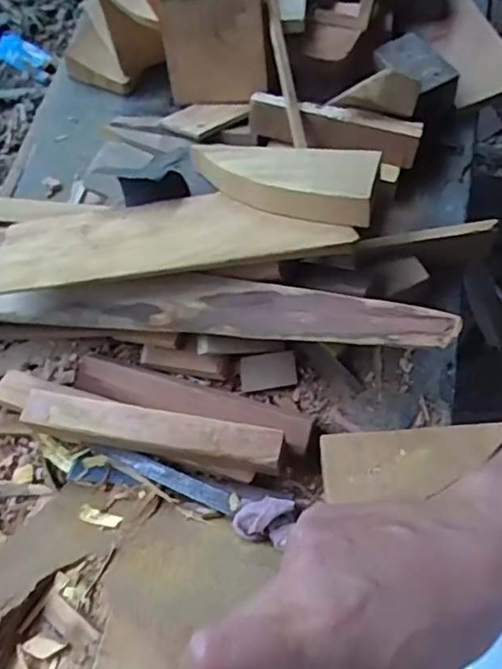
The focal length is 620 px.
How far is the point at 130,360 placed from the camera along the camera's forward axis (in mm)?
777

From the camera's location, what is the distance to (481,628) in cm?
21.4

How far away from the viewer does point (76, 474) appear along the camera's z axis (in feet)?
2.321

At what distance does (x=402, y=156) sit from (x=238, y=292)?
1.005 ft

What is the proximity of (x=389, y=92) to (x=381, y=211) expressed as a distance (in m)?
0.146

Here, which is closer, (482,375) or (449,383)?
(449,383)

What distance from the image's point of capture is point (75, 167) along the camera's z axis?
36.30 inches

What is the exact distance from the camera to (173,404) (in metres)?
0.720

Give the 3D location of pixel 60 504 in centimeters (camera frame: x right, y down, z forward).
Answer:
(-20.9, 18.8, 66.9)

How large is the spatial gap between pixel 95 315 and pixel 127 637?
368mm

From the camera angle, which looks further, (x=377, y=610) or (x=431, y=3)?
(x=431, y=3)

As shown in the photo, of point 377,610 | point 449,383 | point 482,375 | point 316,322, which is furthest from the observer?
point 482,375

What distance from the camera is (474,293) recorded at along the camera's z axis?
145.2 centimetres

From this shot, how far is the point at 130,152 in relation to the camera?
871mm

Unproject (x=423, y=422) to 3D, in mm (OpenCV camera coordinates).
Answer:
(205, 105, 724)

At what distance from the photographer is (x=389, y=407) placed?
0.733m

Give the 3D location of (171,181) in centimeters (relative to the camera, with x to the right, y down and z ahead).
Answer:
(-9.7, -18.7, 77.0)

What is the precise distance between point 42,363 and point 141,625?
0.411 metres

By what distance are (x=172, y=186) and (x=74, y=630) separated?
51.1cm

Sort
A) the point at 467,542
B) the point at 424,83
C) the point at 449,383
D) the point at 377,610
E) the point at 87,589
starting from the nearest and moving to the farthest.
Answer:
1. the point at 377,610
2. the point at 467,542
3. the point at 87,589
4. the point at 449,383
5. the point at 424,83

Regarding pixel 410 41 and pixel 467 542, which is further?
pixel 410 41

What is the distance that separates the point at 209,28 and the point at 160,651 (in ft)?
2.467

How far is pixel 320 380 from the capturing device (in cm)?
75.1
